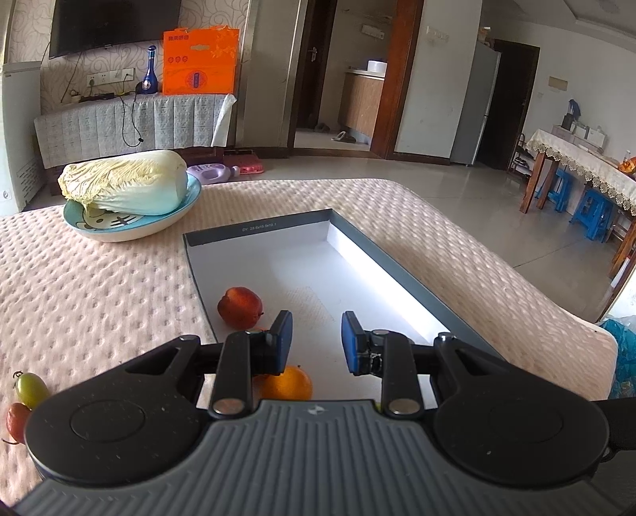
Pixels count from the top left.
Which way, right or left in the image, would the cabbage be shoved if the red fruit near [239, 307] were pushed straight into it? left
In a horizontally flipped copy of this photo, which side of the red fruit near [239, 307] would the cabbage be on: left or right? right
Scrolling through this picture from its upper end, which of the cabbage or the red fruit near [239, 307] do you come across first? the cabbage
